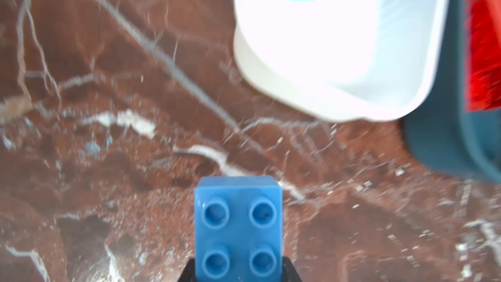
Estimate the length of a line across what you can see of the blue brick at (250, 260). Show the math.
Real size ≈ 3.1 cm
Edges: (195, 260), (281, 260)
Size in pixels = 281 - 195 = 86 px
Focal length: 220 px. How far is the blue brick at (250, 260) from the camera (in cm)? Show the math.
Depth = focal length * real size / size in pixels = 220 * 3.1 / 86 = 7.9 cm
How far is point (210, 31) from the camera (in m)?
0.21
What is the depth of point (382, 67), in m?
0.22
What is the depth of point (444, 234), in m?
0.24
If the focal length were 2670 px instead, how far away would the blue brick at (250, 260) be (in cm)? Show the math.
Depth = focal length * real size / size in pixels = 2670 * 3.1 / 86 = 96.2 cm
